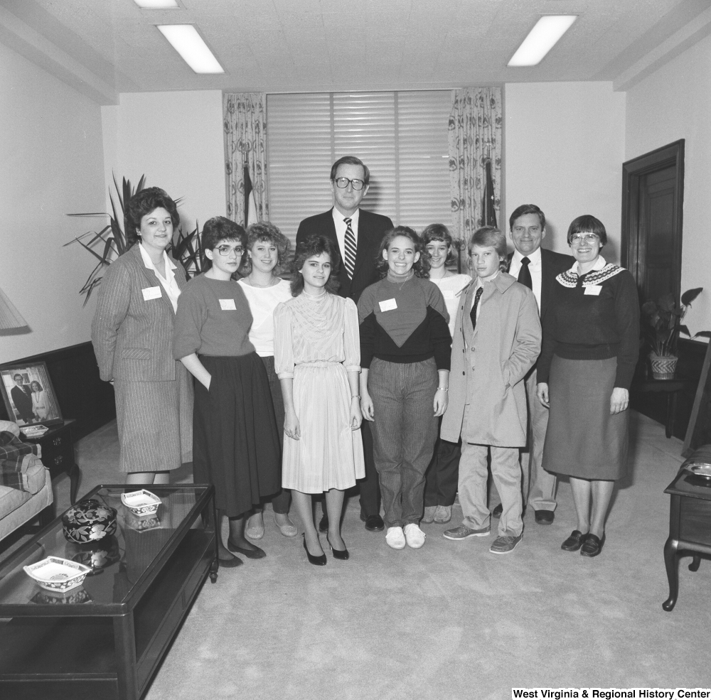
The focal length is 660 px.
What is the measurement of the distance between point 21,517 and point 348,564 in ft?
4.97

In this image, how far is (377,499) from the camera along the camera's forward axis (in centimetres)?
336

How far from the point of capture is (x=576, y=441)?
9.41 ft

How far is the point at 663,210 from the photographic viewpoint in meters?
5.57

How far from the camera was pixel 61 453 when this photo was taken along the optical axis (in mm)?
3691

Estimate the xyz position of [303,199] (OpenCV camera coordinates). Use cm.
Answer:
(-51, -149, 648)

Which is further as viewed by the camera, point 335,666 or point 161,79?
point 161,79

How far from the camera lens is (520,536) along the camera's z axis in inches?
120

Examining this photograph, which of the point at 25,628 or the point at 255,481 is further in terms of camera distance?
the point at 255,481

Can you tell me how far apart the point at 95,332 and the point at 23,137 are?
2.61m

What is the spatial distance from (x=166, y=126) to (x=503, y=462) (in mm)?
4820

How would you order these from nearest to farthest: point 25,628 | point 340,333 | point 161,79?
1. point 25,628
2. point 340,333
3. point 161,79

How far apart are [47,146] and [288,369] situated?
11.0 ft

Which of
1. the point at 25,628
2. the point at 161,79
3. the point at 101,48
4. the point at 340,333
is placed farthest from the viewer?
the point at 161,79

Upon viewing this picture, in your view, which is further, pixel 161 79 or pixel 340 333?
pixel 161 79

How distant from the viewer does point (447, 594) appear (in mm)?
2592

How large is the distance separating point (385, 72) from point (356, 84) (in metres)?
0.47

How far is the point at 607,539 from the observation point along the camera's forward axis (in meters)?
3.12

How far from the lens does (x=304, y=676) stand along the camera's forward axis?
6.81 ft

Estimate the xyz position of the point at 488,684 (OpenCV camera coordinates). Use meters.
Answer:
(0.41, 1.03, 2.01)

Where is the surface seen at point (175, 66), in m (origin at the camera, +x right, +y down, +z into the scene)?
(-1.48, -2.33, 5.39)

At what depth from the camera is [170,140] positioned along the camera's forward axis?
6.22 meters

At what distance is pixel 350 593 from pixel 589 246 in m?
1.76
